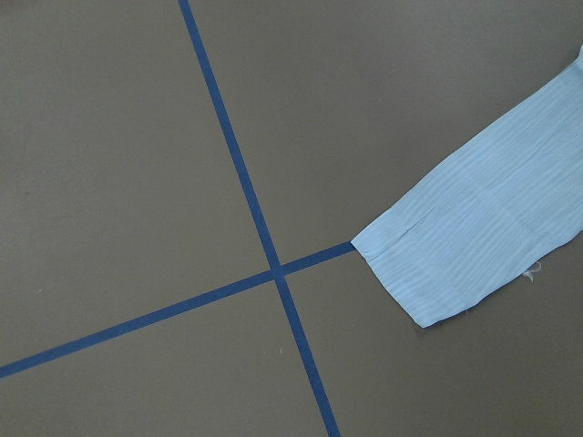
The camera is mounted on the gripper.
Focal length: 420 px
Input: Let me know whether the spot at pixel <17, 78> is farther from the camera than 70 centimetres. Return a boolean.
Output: False
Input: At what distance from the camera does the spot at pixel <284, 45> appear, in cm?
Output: Roughly 43.8 centimetres
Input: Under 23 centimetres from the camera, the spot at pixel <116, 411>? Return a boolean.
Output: False
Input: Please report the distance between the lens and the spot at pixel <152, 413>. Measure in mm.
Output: Roughly 382 millimetres
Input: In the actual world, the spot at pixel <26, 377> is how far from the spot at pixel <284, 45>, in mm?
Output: Roughly 408 millimetres
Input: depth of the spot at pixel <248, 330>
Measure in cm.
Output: Roughly 39.0 centimetres
